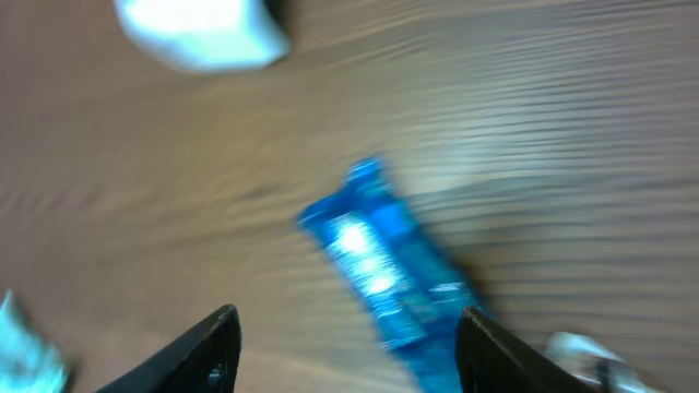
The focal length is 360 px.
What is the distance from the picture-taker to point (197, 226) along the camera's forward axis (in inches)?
11.04

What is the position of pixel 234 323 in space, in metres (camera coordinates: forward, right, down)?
(0.091, -0.029, 0.033)

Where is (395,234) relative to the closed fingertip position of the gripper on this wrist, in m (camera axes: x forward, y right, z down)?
(0.116, 0.030, -0.012)

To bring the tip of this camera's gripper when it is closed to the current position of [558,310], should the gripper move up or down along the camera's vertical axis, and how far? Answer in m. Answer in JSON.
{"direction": "down", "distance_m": 0.028}

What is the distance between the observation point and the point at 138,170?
1.002ft

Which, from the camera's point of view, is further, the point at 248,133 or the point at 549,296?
the point at 248,133

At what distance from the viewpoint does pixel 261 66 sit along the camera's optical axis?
0.858ft

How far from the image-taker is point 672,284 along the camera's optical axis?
17.4 cm

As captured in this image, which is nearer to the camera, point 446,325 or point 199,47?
point 446,325

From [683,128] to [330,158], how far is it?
19.0cm

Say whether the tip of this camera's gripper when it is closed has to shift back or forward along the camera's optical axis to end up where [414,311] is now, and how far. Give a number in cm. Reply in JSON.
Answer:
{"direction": "forward", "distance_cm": 10.1}

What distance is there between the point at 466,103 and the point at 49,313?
0.42 metres

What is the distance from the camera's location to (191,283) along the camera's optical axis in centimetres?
28.2

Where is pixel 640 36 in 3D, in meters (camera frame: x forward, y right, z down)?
(0.180, 0.151, -0.081)

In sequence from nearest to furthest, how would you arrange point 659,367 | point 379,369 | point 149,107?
point 659,367
point 379,369
point 149,107

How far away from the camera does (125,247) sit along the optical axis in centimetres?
30.9

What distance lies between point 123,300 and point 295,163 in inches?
8.07

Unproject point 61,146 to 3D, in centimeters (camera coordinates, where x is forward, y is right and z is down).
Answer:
(34.3, -27.8, -4.7)

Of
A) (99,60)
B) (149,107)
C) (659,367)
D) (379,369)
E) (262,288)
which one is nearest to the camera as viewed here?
(659,367)

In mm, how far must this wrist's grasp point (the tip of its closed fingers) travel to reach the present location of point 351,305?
144

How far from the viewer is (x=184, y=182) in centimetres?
28.7

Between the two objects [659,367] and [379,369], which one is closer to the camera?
[659,367]

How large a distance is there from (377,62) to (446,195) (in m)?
0.10

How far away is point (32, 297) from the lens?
1.165 feet

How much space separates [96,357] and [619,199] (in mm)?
421

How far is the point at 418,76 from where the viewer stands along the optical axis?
22.1 centimetres

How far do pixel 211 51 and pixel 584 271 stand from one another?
0.27 metres
